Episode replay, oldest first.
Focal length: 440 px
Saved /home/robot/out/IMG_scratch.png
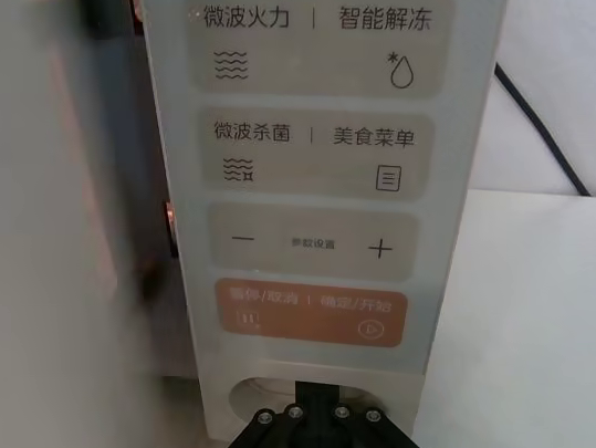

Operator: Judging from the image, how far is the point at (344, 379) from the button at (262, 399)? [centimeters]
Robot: around 3.7 cm
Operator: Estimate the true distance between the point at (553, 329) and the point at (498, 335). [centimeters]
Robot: around 3.5 cm
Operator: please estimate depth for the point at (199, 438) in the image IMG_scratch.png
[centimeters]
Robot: around 19.5 cm
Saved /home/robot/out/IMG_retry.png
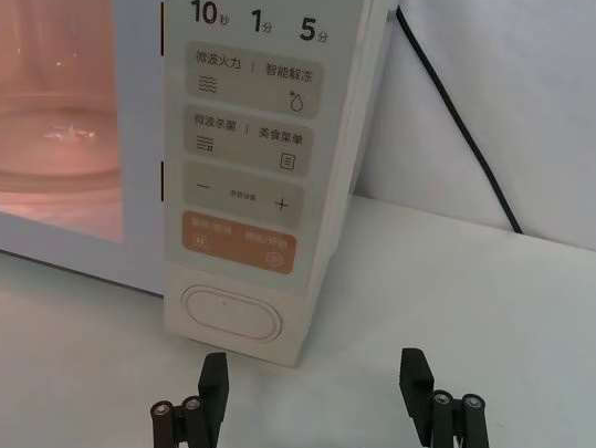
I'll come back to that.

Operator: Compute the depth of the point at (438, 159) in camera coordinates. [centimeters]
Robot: around 47.6 cm
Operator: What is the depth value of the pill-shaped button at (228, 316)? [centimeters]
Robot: around 24.3 cm
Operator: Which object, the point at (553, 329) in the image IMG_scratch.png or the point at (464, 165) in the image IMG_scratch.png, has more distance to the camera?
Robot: the point at (553, 329) in the image IMG_scratch.png
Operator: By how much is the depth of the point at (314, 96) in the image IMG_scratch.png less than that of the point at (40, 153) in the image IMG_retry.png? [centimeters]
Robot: 28.0 cm
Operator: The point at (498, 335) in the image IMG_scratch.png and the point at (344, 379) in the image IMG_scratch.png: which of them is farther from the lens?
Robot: the point at (498, 335) in the image IMG_scratch.png
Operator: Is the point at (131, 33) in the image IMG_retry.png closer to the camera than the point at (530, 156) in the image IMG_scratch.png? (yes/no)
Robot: yes
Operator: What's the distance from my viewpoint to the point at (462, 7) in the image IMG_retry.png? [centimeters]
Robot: around 40.0 cm
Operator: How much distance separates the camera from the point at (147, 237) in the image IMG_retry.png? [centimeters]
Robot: around 23.1 cm
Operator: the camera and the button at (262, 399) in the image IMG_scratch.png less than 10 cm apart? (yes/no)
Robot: no
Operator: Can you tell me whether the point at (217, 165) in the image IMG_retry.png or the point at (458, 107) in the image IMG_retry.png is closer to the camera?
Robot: the point at (217, 165) in the image IMG_retry.png
